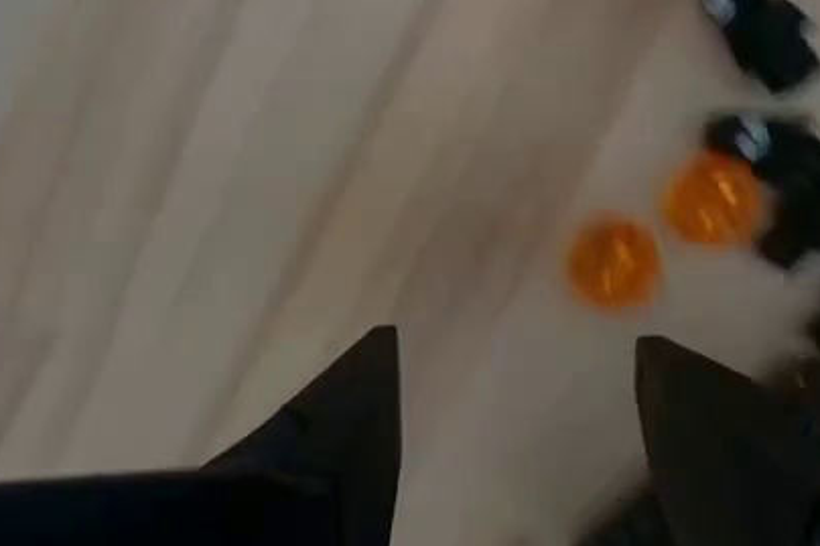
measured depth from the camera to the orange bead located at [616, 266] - 161 mm
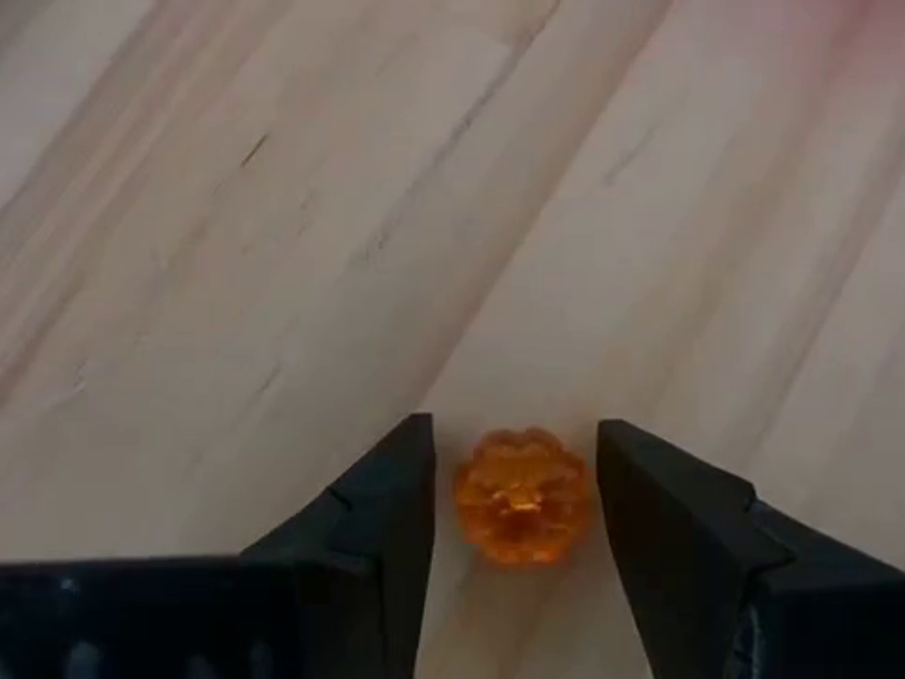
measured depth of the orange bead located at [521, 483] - 92 mm
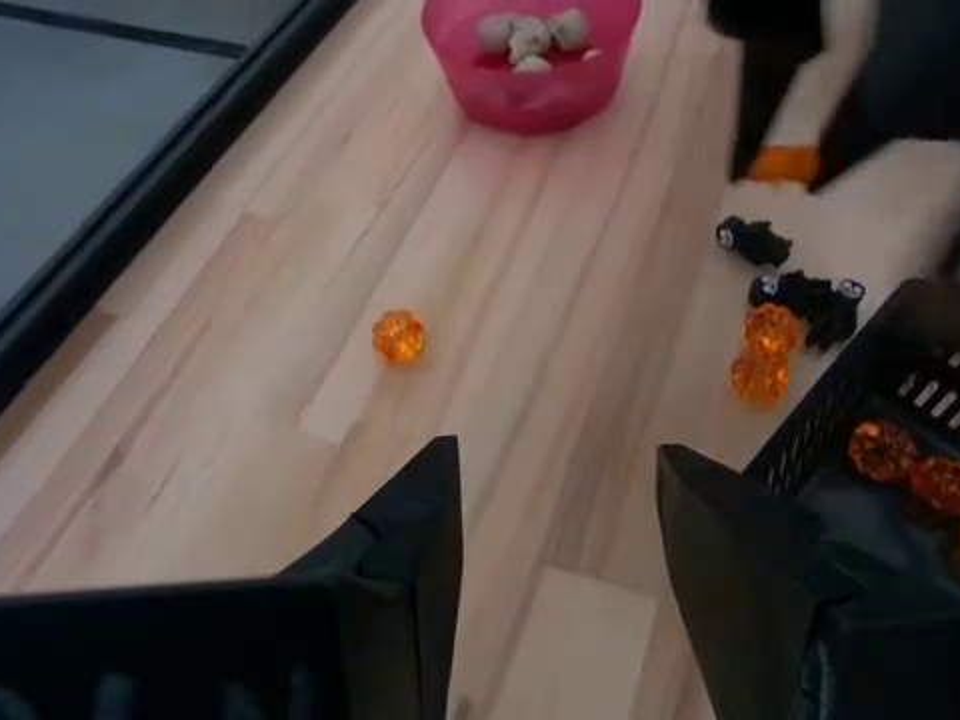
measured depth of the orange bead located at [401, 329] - 279 mm
